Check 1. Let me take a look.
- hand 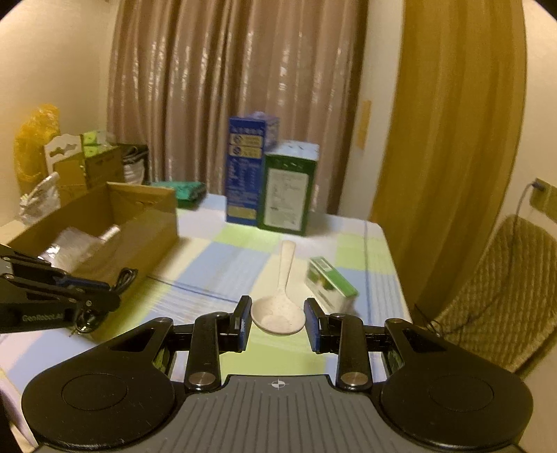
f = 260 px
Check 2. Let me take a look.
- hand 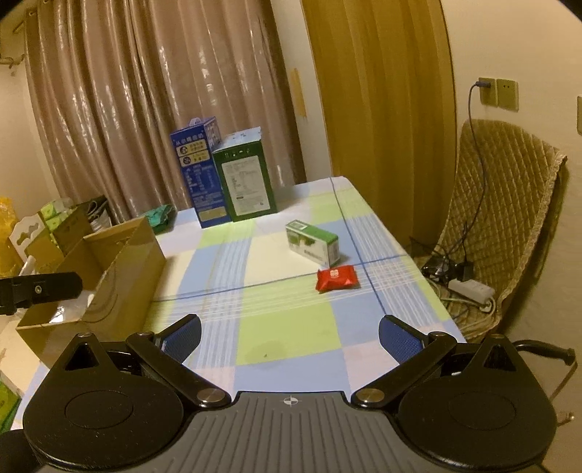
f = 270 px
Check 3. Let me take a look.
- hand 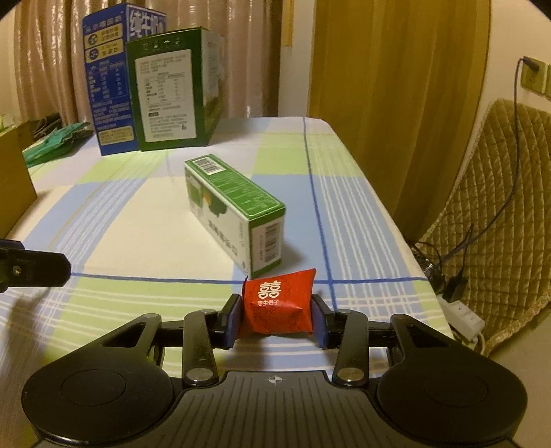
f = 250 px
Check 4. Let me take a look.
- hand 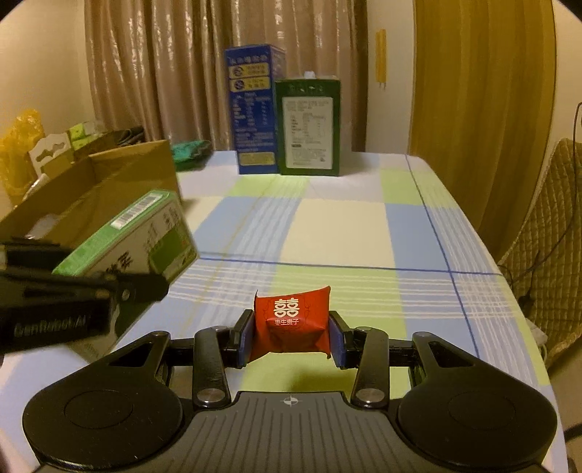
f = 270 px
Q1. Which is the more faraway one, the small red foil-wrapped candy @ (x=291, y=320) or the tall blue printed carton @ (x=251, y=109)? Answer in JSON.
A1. {"result": "tall blue printed carton"}

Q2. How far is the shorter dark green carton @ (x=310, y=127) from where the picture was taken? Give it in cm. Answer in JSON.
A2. {"result_cm": 49.1}

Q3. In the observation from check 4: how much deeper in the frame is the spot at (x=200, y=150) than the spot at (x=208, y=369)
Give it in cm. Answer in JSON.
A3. {"result_cm": 56.7}

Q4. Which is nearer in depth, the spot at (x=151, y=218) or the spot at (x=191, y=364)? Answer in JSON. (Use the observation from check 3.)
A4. {"result": "spot at (x=191, y=364)"}

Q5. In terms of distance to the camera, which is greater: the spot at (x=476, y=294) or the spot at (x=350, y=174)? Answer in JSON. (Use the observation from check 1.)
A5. {"result": "spot at (x=350, y=174)"}

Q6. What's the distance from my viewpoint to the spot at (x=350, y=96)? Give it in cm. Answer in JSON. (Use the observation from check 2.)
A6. {"result_cm": 73.0}

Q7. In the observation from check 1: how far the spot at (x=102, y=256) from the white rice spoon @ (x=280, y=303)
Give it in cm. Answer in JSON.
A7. {"result_cm": 30.6}

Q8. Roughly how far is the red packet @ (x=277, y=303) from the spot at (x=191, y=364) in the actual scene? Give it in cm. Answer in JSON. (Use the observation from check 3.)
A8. {"result_cm": 7.5}

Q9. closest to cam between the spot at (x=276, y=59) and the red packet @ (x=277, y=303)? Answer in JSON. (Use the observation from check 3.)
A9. {"result": "red packet @ (x=277, y=303)"}

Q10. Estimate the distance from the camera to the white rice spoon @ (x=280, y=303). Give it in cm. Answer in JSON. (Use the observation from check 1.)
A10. {"result_cm": 15.5}

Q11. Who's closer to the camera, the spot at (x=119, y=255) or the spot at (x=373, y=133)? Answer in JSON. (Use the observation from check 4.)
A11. {"result": "spot at (x=119, y=255)"}

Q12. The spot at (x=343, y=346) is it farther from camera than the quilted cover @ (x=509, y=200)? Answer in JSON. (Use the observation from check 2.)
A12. {"result": false}

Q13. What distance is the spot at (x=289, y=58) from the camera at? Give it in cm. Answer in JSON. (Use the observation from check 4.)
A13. {"result_cm": 118.2}

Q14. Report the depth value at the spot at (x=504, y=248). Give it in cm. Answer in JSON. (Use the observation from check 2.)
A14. {"result_cm": 60.7}

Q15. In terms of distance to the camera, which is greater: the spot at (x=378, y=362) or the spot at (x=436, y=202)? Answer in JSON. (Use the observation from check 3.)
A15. {"result": "spot at (x=436, y=202)"}

